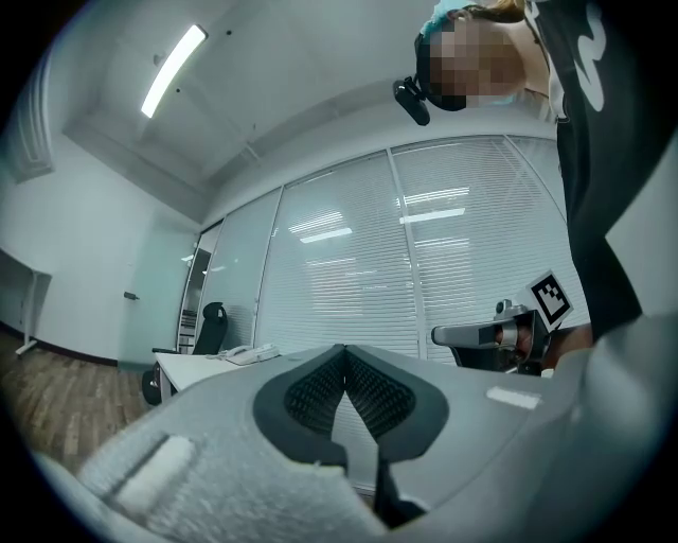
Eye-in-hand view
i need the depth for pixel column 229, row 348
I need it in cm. about 114.5 cm
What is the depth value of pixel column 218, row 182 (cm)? about 259.3 cm
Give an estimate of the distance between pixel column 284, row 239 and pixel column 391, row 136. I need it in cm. about 136.5 cm
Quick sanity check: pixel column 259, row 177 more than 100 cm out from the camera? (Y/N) Y
